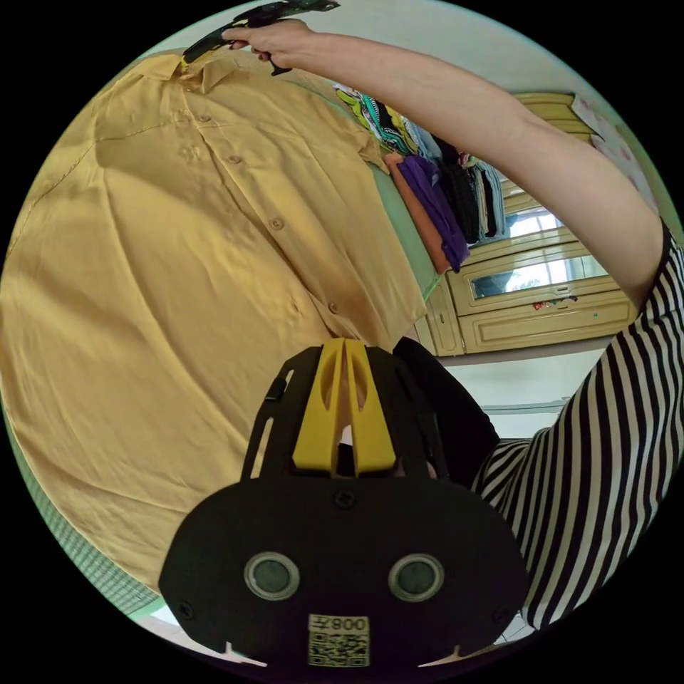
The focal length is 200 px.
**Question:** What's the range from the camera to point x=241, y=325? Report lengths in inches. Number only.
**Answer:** 5.6

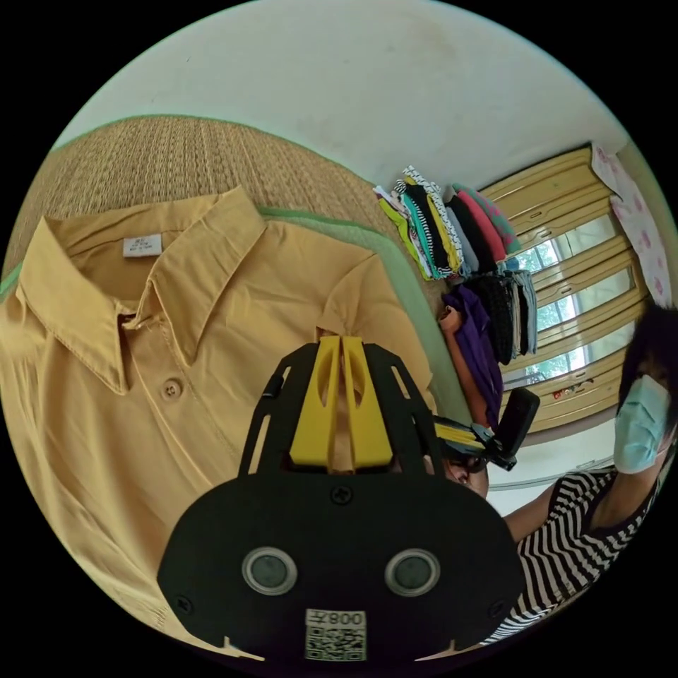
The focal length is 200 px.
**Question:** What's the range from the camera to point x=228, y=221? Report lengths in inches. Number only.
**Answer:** 5.7

